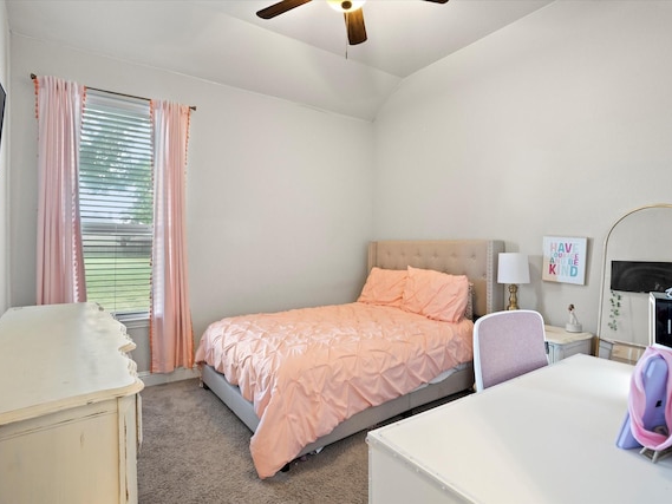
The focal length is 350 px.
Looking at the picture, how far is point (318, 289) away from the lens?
4.09 metres

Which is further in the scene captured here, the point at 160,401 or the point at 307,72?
the point at 307,72

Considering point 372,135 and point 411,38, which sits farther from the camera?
point 372,135

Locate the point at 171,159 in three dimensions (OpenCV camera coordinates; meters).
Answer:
(-1.46, -0.82, 3.05)

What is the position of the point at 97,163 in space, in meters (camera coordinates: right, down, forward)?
(-1.99, -0.74, 2.84)

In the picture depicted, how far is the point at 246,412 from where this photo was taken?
7.21 feet

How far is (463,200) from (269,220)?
1.97 metres

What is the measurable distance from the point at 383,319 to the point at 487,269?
101 cm

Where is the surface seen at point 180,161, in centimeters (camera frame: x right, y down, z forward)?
(-141, -82, 309)

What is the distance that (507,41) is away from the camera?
10.0 ft

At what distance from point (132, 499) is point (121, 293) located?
244 cm

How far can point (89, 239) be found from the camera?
2.82 meters

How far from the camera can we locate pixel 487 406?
118 centimetres

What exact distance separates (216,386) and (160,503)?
39.9 inches

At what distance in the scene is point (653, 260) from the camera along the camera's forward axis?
2272 mm

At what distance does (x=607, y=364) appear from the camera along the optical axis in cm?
170

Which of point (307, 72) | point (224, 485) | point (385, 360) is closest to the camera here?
point (224, 485)

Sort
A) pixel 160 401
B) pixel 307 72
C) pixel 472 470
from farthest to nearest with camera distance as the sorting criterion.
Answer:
1. pixel 307 72
2. pixel 160 401
3. pixel 472 470

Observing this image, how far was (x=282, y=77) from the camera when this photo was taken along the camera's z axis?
351cm

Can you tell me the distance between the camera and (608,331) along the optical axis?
8.04 feet

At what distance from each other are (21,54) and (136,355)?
8.25 ft

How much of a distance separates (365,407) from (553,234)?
6.54 feet

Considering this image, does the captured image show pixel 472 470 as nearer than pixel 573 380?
Yes
